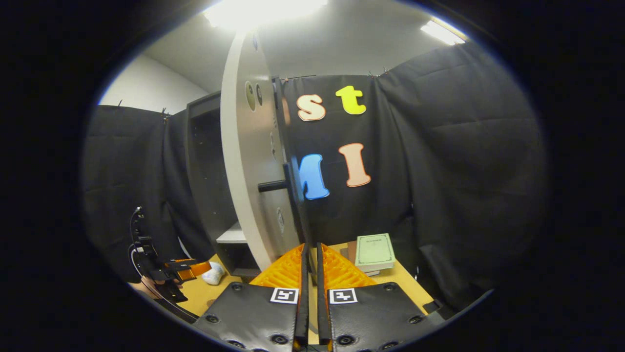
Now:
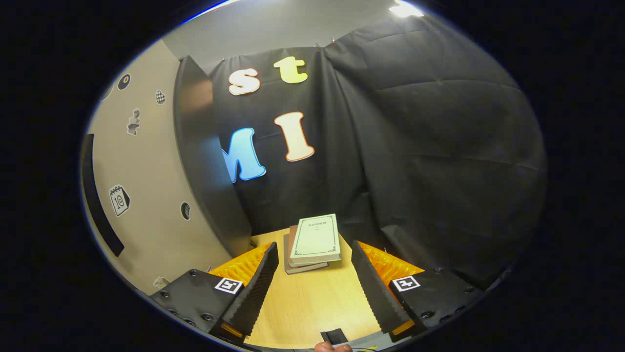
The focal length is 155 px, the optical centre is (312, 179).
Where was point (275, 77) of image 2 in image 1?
[337, 106]
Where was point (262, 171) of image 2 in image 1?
[326, 193]
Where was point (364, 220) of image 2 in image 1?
[406, 240]
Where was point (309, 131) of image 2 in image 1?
[367, 161]
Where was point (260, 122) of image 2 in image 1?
[326, 150]
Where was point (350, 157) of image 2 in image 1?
[400, 185]
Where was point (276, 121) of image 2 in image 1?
[340, 150]
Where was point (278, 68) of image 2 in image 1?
[340, 97]
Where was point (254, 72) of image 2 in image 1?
[318, 99]
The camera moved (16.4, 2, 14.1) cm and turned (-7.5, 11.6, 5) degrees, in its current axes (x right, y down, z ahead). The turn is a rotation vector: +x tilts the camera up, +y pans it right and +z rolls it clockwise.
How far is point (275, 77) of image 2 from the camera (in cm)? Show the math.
Match in image 1: (337, 106)
Lens distortion: too large to triangulate
Depth ≈ 75.1 cm
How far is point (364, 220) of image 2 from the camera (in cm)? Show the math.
Match in image 1: (406, 240)
Lens distortion: too large to triangulate
Depth ≈ 87.1 cm
